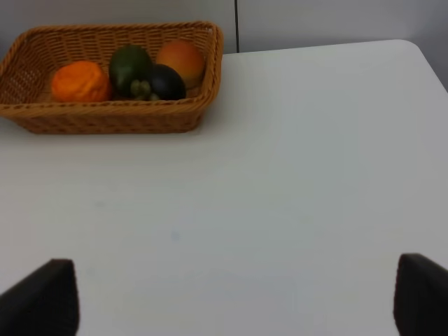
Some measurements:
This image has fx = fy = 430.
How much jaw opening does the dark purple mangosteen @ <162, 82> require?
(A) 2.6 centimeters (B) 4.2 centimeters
B
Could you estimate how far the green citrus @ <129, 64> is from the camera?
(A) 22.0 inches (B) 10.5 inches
A
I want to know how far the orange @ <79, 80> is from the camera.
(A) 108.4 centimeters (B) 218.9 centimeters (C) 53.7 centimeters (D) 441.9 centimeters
C
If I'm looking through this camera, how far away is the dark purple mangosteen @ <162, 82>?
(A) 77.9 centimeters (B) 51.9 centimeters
B
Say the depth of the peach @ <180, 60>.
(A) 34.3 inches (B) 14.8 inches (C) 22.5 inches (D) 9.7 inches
C
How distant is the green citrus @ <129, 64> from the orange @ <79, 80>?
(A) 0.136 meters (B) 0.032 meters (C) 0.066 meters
C
